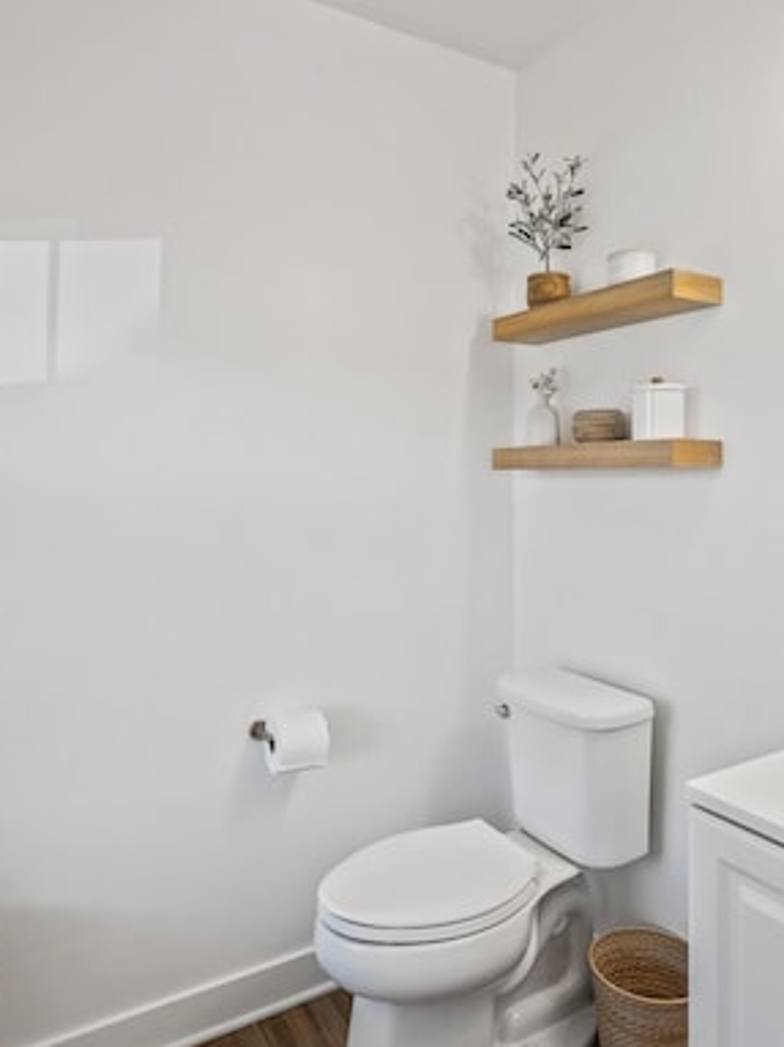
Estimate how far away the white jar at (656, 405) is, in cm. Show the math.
Opposite edges: (660, 377), (660, 440)
Actual span ≈ 14.2 cm
Span in the image = 440 - 377 = 63 px
Focal length ≈ 790 px
Distance from the camera = focal length * actual span / span in the image = 790 * 14.2 / 63 = 178.1 cm
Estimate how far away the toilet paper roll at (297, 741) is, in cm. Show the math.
Opposite edges: (297, 710), (297, 772)
Actual span ≈ 14.5 cm
Span in the image = 772 - 710 = 62 px
Distance from the camera = focal length * actual span / span in the image = 790 * 14.5 / 62 = 184.8 cm
